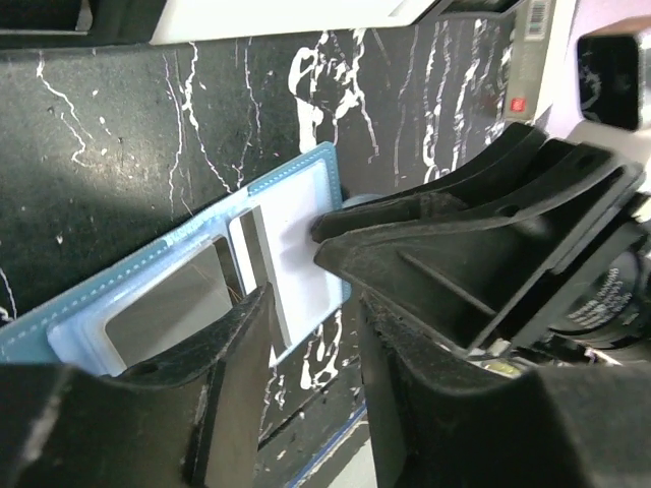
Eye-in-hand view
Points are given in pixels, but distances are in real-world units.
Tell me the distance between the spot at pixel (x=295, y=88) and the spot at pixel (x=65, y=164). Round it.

about 0.10 m

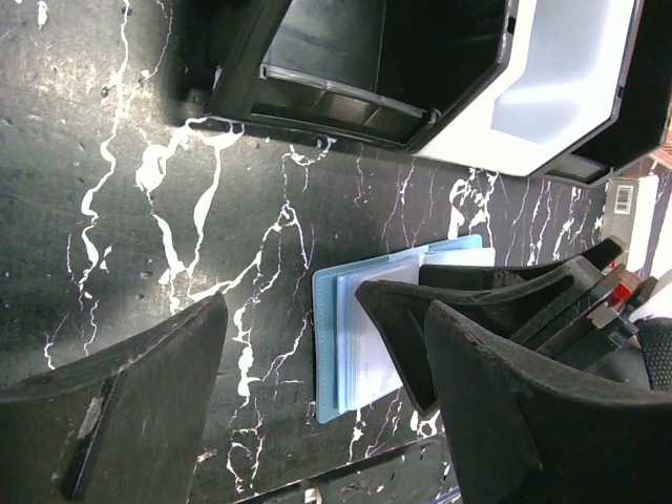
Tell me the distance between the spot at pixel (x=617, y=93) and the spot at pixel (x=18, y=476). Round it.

about 0.33 m

